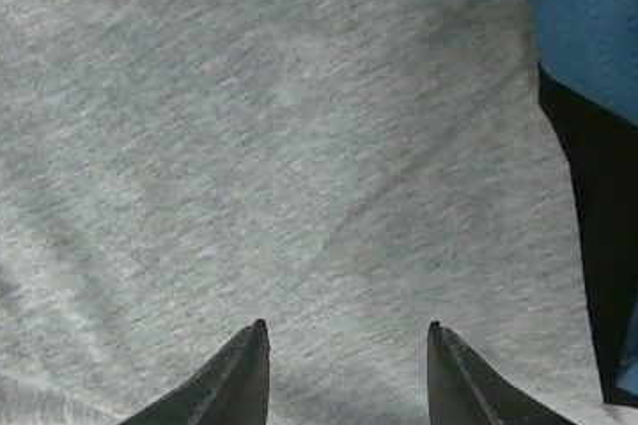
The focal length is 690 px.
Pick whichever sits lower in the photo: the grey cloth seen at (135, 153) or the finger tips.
the finger tips
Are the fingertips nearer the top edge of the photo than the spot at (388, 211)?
no
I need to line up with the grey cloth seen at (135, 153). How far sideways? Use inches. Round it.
left 2
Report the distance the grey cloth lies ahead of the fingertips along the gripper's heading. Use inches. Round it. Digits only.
2
